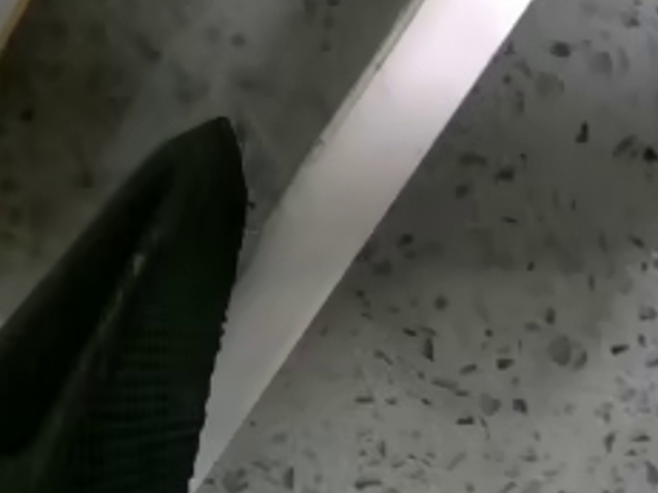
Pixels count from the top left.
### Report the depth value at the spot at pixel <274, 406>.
approx. 16.9 cm

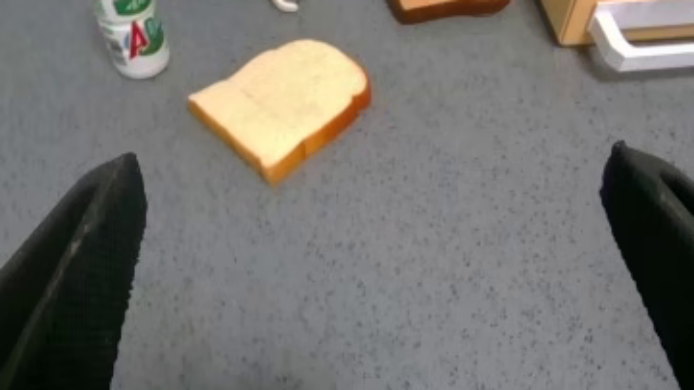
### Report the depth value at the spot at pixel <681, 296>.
approx. 9.7 cm

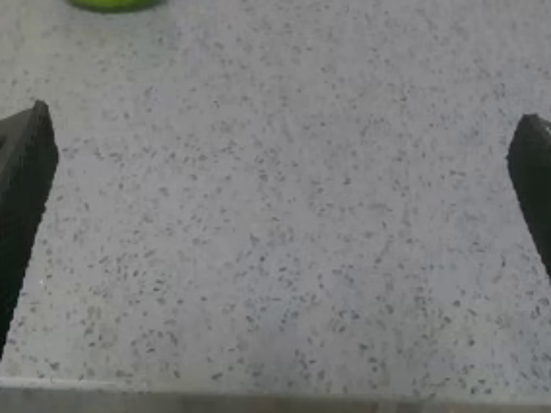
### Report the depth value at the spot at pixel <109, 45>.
approx. 38.7 cm

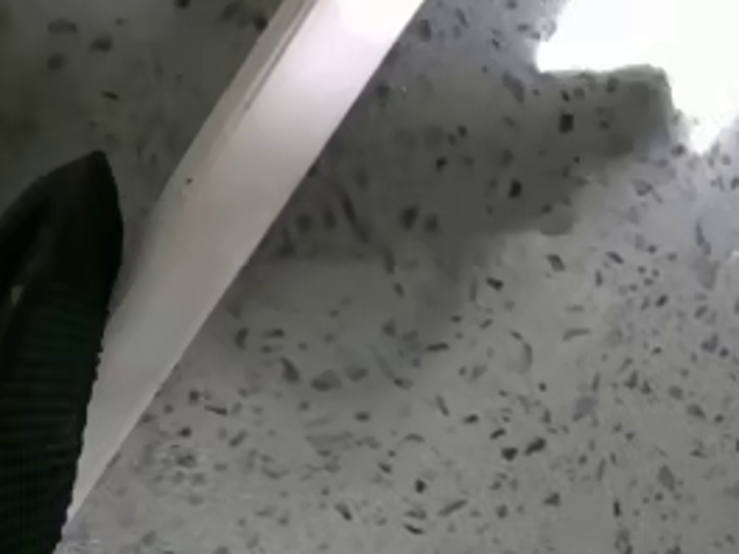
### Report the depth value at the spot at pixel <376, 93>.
approx. 14.1 cm

